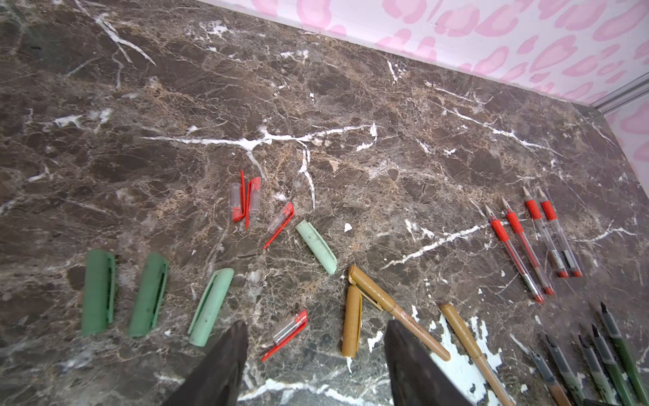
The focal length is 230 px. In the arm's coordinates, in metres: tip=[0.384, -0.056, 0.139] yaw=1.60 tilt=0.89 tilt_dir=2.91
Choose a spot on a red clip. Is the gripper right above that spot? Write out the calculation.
Red clip: pixel (285, 330)
Going straight down, the gripper lands at: (274, 314)
Gap right in the picture ≈ 0.011 m
Gap up in the picture ≈ -0.011 m
Picture right, in the arm's axes = (cos(yaw), sin(yaw)) = (cos(1.60), sin(1.60)) = (-0.029, 1.000)
Picture up, in the arm's axes = (-sin(yaw), cos(yaw)) = (-1.000, -0.029)
Move = gap right × picture right + gap up × picture up = 0.011 × (-0.029, 1.000) + (-0.011) × (-1.000, -0.029) = (0.011, 0.011) m
New position = tip + move = (0.384, -0.056) + (0.011, 0.011) = (0.395, -0.045) m
Distance to move = √(0.011² + 0.011²) = 0.016 m
Lined up (within 0.02 m)? 0.016 < 0.02, so yes
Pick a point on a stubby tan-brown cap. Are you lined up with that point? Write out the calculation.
Stubby tan-brown cap: pixel (352, 321)
Going straight down, the gripper lands at: (274, 314)
Gap right in the picture ≈ 0.074 m
Gap up in the picture ≈ -0.006 m
Picture right, in the arm's axes = (cos(yaw), sin(yaw)) = (cos(1.60), sin(1.60)) = (-0.029, 1.000)
Picture up, in the arm's axes = (-sin(yaw), cos(yaw)) = (-1.000, -0.029)
Move = gap right × picture right + gap up × picture up = 0.074 × (-0.029, 1.000) + (-0.006) × (-1.000, -0.029) = (0.004, 0.074) m
New position = tip + move = (0.384, -0.056) + (0.004, 0.074) = (0.388, 0.018) m
Distance to move = √(0.004² + 0.074²) = 0.074 m
Lined up (within 0.02 m)? 0.074 ≥ 0.02, so no
